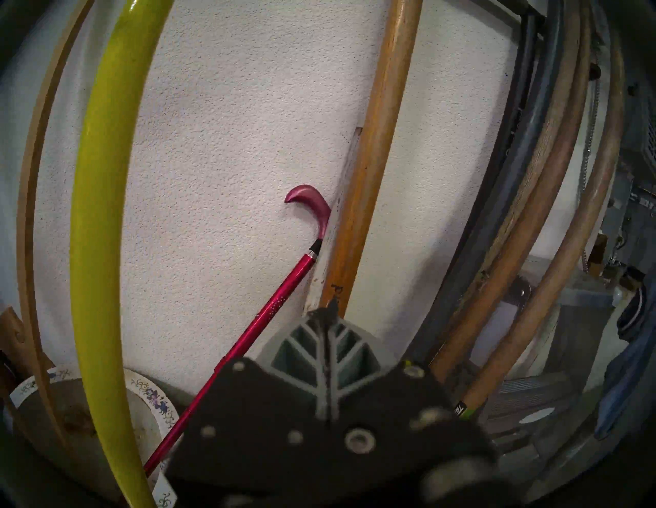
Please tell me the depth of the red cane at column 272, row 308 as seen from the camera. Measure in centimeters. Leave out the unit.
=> 31.2
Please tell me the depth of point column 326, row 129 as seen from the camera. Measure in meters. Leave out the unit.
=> 0.312
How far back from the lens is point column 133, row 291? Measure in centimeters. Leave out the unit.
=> 35.2
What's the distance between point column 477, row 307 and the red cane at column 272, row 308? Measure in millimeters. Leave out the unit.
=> 266
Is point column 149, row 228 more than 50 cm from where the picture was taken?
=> No
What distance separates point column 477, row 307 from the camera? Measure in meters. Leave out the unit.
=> 0.310
